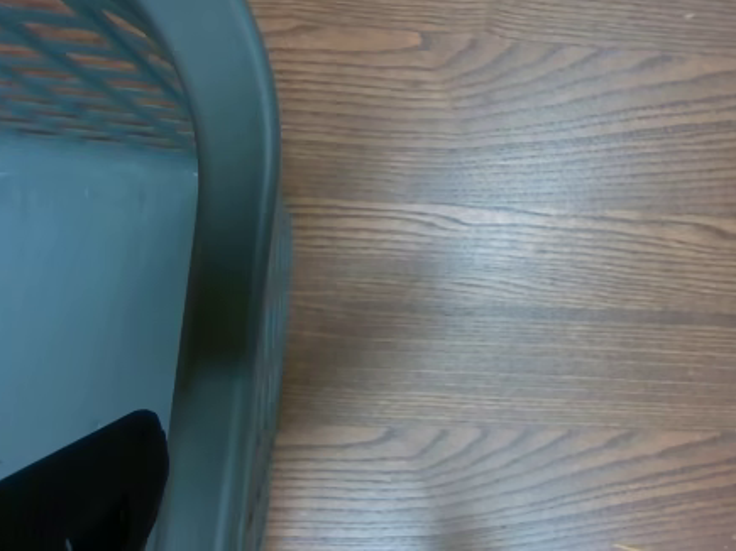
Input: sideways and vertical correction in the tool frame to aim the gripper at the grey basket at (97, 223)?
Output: left 9.1 inches, then down 2.8 inches
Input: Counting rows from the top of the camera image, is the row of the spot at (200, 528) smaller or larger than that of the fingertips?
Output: larger
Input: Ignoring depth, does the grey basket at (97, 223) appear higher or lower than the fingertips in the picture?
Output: higher
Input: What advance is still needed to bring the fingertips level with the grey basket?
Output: 10.2 inches
